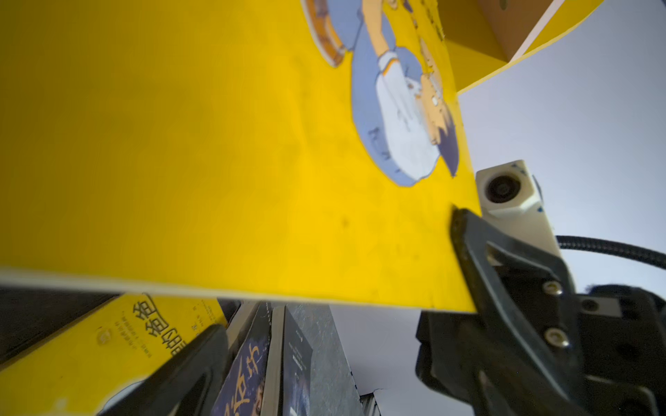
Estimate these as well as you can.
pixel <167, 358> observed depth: 184 millimetres
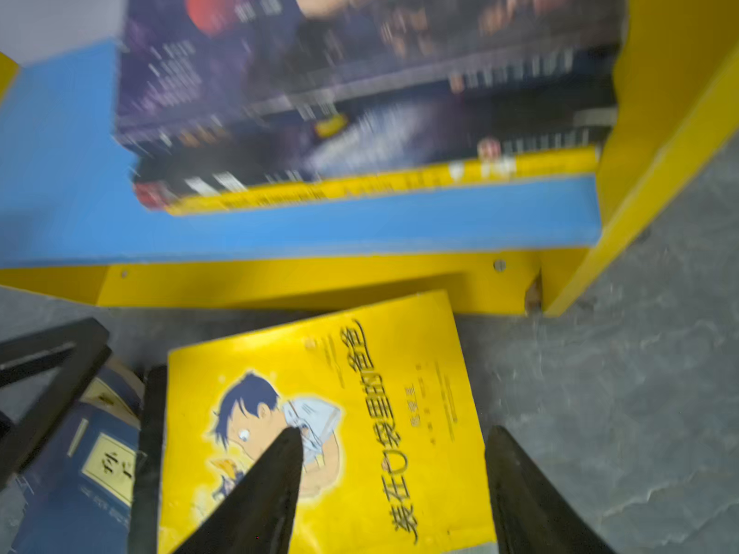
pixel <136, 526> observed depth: 223 millimetres
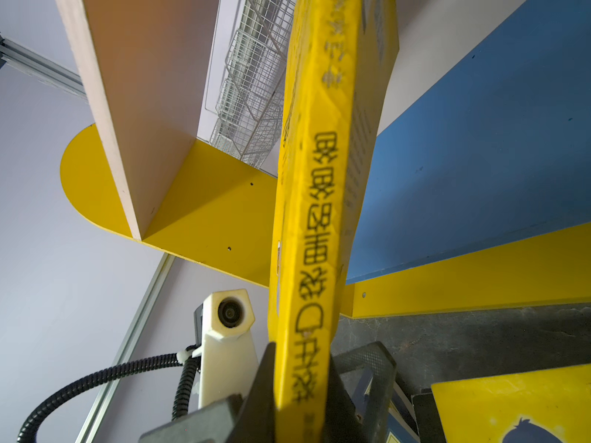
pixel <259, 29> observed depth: 403 millimetres
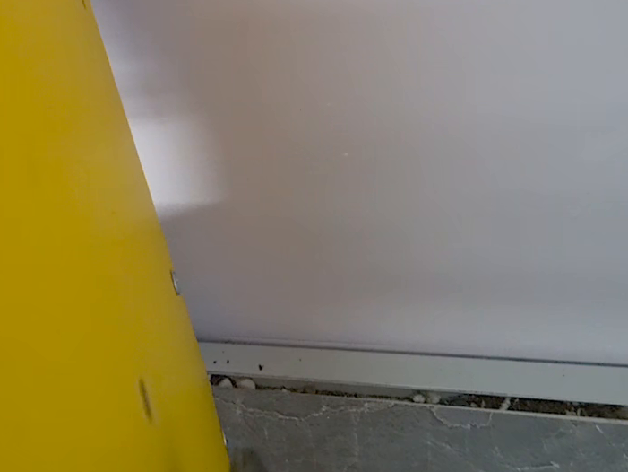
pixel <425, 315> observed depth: 383 millimetres
